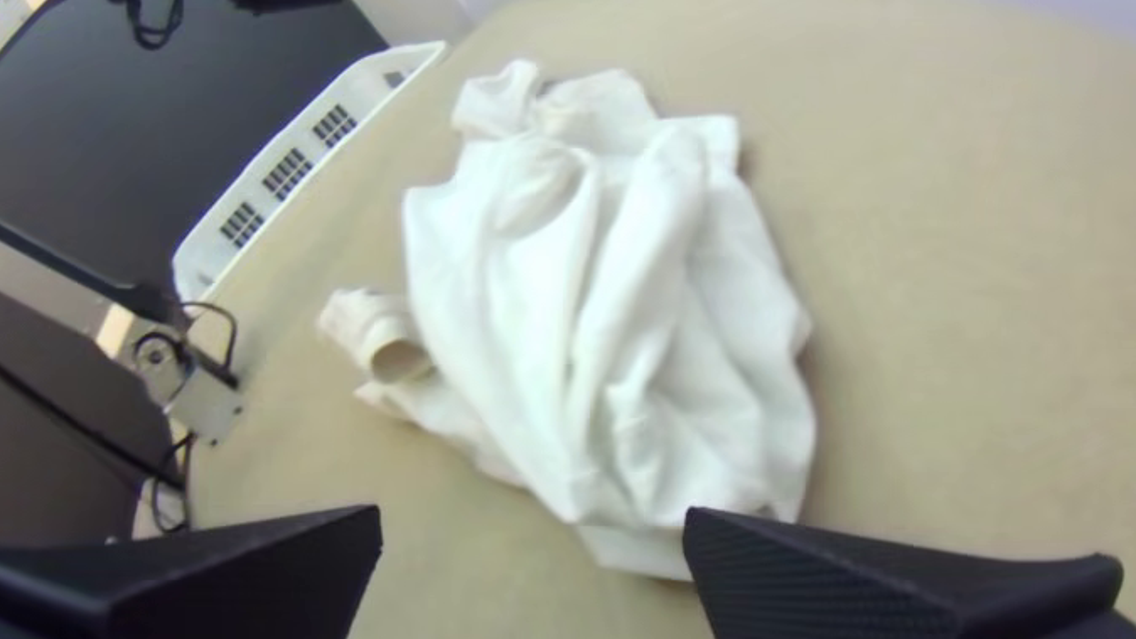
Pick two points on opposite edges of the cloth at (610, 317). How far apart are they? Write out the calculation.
Real span ≈ 16.9 cm
Edge pixels: (408, 270), (794, 361)
Span in the image = √((794 − 408)² + (361 − 270)²) = 397 px
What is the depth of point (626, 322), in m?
0.202
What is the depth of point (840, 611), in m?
0.062
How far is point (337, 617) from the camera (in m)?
0.088
